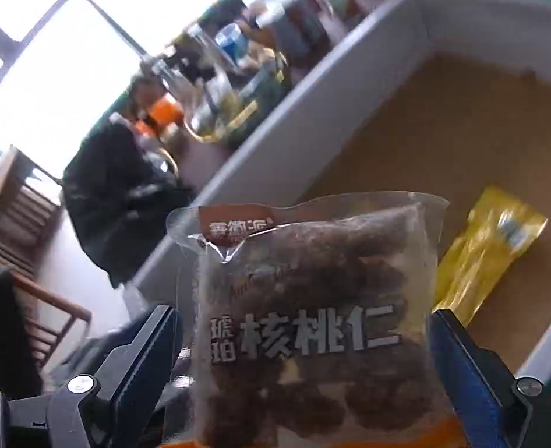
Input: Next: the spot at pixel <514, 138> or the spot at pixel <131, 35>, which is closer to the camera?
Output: The spot at pixel <514, 138> is nearer the lens.
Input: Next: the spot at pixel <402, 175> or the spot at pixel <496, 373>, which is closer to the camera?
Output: The spot at pixel <496, 373> is nearer the lens.
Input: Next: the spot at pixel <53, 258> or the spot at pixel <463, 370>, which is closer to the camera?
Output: The spot at pixel <463, 370> is nearer the lens.
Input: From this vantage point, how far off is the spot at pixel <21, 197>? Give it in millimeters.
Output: 2108 mm from the camera.
